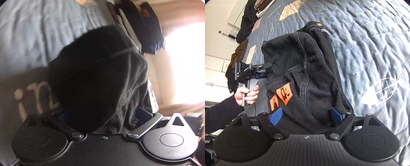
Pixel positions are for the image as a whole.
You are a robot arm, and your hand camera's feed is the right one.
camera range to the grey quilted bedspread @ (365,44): 20.1 centimeters
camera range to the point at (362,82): 20.3 centimeters
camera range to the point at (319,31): 22.8 centimeters
